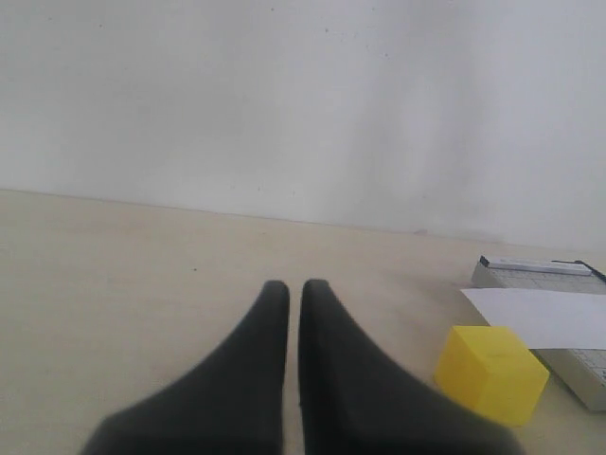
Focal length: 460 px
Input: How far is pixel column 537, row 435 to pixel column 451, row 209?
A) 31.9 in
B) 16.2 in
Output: B
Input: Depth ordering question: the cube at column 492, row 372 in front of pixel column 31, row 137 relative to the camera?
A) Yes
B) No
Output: A
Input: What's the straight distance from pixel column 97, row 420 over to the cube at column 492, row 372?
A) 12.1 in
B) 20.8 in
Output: A
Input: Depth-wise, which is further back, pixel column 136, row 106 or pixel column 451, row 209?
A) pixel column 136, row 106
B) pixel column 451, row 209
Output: B
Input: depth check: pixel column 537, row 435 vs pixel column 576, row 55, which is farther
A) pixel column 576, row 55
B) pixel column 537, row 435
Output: A
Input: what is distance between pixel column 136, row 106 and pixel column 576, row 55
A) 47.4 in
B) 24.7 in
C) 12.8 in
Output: B
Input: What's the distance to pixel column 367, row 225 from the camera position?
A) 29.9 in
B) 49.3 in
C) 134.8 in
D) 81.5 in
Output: A
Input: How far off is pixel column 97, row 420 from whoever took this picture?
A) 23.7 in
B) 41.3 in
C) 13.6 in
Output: C
